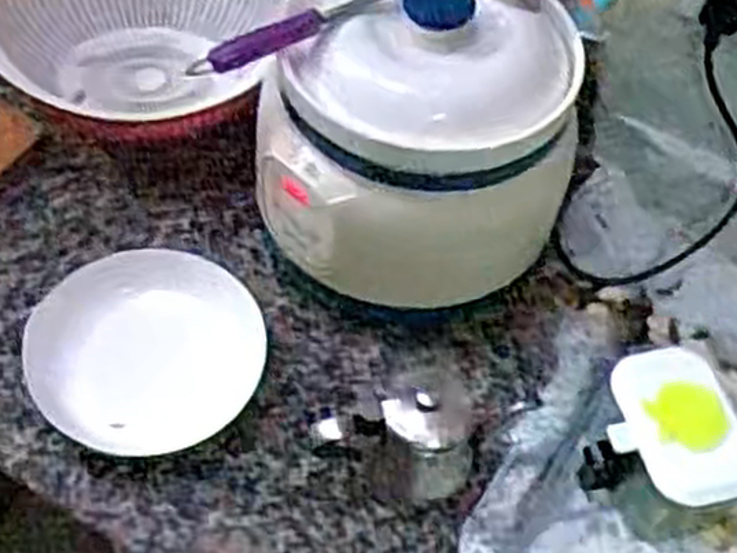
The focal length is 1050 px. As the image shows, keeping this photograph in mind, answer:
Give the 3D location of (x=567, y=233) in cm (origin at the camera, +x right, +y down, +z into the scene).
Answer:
(16.9, -3.6, 89.8)

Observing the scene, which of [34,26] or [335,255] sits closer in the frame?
[335,255]

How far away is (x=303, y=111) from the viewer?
70.6 cm

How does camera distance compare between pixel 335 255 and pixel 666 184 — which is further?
pixel 666 184

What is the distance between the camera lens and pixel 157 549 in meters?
0.715

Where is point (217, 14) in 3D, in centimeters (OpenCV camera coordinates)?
(-13.4, -23.2, 93.0)

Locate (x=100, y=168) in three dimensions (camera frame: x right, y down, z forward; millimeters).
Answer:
(-224, -91, 878)

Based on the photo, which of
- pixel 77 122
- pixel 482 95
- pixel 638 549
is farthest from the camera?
pixel 77 122

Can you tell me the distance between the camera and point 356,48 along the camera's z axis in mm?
699

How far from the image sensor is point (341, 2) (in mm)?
710

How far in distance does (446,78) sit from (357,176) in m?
0.088

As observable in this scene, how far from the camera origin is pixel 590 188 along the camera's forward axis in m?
0.909

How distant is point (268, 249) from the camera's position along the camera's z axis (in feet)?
2.803

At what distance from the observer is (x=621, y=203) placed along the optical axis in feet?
2.959

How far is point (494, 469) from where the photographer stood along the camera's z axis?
75.8 cm

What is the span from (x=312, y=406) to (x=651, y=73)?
0.368 m

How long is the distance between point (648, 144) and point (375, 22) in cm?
28.5

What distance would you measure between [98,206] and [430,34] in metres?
0.330

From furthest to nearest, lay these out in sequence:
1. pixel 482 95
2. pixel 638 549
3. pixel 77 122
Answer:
pixel 77 122 → pixel 638 549 → pixel 482 95

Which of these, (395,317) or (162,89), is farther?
(162,89)

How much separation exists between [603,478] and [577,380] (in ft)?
0.253

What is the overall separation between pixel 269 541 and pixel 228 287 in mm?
194

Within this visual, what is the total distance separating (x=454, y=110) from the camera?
68.5cm
